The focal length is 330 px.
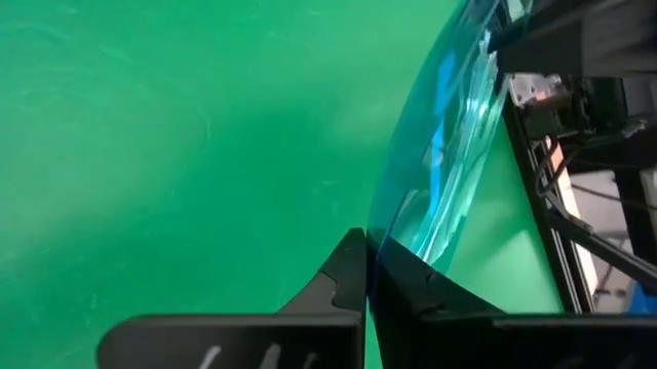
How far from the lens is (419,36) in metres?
0.359

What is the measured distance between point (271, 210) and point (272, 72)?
103 mm

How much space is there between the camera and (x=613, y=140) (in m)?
0.398

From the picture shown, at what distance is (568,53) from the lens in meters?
0.161

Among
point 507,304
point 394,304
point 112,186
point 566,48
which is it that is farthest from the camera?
point 507,304

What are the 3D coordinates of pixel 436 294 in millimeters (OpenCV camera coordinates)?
(20, 20, 63)

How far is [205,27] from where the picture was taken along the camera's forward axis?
0.221 metres

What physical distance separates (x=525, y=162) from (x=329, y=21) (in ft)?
1.124

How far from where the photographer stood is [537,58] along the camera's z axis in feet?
0.546

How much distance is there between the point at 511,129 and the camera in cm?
46.3

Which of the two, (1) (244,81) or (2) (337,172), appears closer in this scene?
(1) (244,81)

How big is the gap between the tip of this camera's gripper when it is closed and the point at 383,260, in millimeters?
30

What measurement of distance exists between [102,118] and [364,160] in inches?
7.56

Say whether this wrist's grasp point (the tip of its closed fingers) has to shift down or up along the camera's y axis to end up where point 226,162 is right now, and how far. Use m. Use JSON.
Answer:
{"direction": "up", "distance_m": 0.036}

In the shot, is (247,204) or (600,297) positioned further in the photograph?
(600,297)

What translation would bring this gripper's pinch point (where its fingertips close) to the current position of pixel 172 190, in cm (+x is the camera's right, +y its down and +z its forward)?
(-10.5, -1.8, 8.9)

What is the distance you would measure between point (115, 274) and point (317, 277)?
0.159m

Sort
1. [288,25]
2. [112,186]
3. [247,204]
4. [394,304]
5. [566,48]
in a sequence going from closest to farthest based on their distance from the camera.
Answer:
[394,304], [566,48], [112,186], [247,204], [288,25]

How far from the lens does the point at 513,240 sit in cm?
43.4

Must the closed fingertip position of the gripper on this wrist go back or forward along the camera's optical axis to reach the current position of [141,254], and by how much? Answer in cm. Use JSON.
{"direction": "forward", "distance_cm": 7.6}

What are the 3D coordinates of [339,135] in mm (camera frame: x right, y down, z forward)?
(7, -44, 279)

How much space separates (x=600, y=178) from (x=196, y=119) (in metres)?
0.872

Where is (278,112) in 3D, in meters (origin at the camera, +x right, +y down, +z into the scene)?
(-0.039, -0.057, 0.247)

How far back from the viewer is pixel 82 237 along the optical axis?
17.1cm

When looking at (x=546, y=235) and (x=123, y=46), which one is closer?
(x=123, y=46)

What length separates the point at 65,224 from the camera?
167 mm

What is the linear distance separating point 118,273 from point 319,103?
0.182 metres
